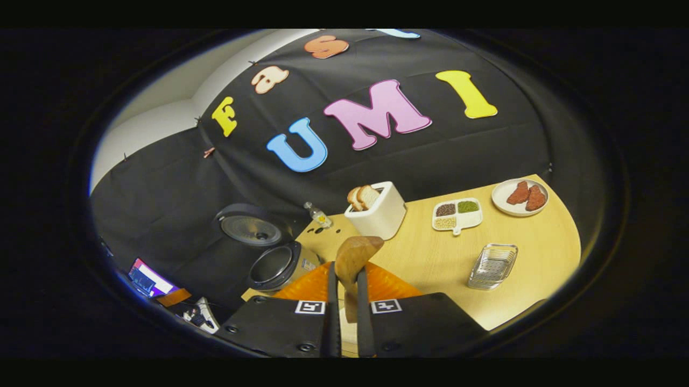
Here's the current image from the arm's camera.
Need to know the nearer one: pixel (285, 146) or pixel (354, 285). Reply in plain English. Pixel (354, 285).
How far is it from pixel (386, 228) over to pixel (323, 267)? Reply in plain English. About 40.0 centimetres apart.
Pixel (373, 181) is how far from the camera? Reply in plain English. About 71.1 centimetres.
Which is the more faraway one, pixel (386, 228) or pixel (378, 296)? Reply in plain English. Pixel (386, 228) is farther.
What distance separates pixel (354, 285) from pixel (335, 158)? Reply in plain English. That's roughly 66.4 centimetres.
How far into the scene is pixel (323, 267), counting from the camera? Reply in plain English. 12.9 centimetres, roughly.
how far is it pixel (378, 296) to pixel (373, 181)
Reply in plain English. It comes to 66.3 centimetres.
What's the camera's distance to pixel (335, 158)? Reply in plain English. It's about 69.8 centimetres away.
